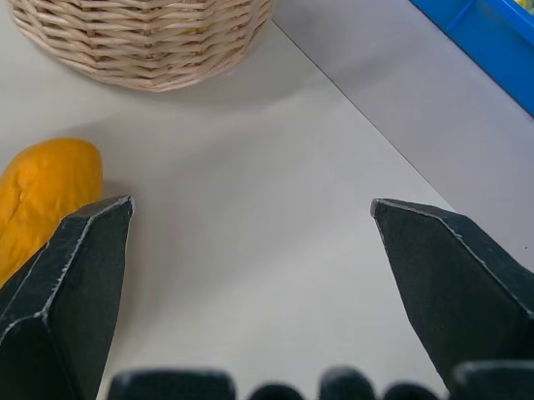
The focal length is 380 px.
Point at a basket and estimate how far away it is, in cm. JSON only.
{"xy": [138, 13], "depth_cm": 19.9}
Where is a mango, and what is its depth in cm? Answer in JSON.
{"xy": [21, 216], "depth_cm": 15.6}
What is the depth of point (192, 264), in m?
0.211
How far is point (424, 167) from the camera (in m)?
0.291
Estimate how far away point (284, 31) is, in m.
0.330
